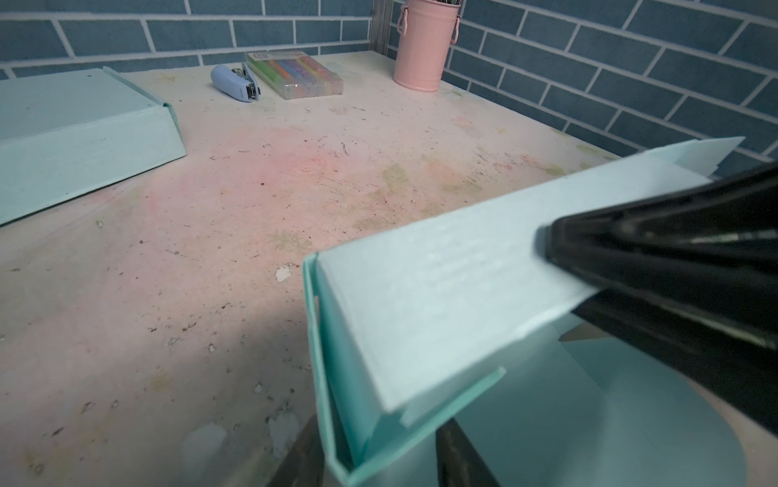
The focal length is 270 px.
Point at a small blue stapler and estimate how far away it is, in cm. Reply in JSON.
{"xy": [236, 82], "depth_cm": 35.2}
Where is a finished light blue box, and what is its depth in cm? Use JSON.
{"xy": [87, 130], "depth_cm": 20.4}
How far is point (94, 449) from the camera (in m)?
0.119
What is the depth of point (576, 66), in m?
0.492
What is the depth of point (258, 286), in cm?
18.5
